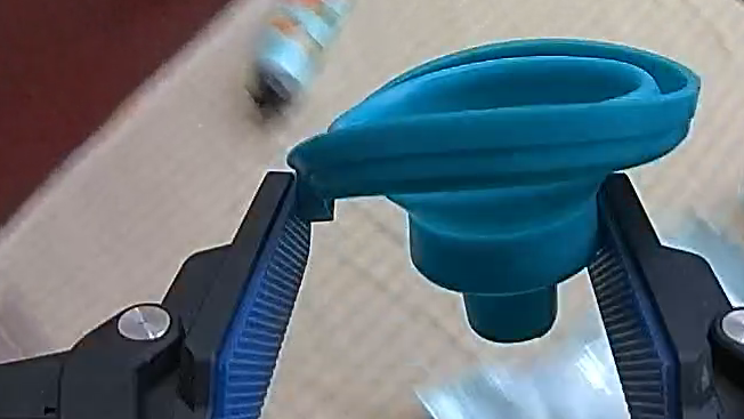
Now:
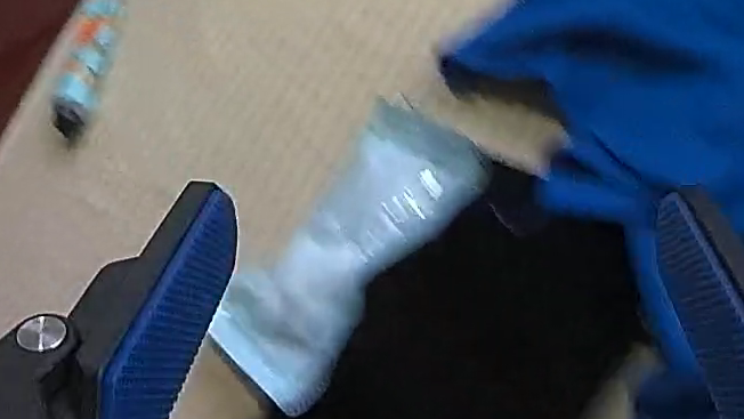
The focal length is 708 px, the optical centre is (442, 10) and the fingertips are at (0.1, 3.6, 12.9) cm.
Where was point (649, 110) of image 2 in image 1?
out of view
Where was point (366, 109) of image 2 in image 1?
[670, 216]
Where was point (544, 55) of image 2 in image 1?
out of view
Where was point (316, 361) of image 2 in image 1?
out of view
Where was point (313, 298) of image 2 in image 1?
out of view
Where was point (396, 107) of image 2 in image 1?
[706, 227]
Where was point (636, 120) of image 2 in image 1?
out of view
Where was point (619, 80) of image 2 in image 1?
out of view
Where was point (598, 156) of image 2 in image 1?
out of view
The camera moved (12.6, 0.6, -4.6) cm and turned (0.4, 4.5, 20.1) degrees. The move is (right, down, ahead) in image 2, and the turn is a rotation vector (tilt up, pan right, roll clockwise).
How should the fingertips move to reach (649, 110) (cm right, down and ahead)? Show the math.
Match in image 1: out of view, so can't triangulate
Depth ~ 26.3 cm
Right of the camera ~ 8.0 cm
Down from the camera ~ 3.9 cm
From the fingertips = (right, down, depth) - fingertips = (8.0, 3.9, 26.3) - (0.1, 3.6, 12.9) = (7.9, 0.3, 13.4) cm
Between the fingers? no
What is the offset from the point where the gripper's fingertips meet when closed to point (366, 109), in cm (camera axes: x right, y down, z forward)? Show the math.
Match in image 1: (670, 216)
Lens distortion: significant, but it mostly cancels in the depth
With the camera's turn undone = (670, 216) rotated by (-0.4, -4.5, -20.1) degrees = (667, 137)
Disparity in x = 667 - 366 = 301 px
Pixels from centre = 667 - 442 = 225 px
Depth = (focal length * move right - pixels from centre * move ahead) / disparity = (708 * 12.6 - 225 * (-4.6)) / 301 = (8920.8 - (-1035)) / 301 = 9955.8 / 301 = 33.1 cm
Right of the camera = (x - centre x) * depth / focal length = (366 - 442) * 33.1 / 708 = -3.6 cm
Down from the camera = (y - centre y) * depth / focal length = (109 - 10) * 33.1 / 708 = 4.6 cm
From the fingertips = (right, down, depth) - fingertips = (-3.6, 4.6, 33.1) - (0.1, 3.6, 12.9) = (-3.7, 1.0, 20.2) cm
Between the fingers? no
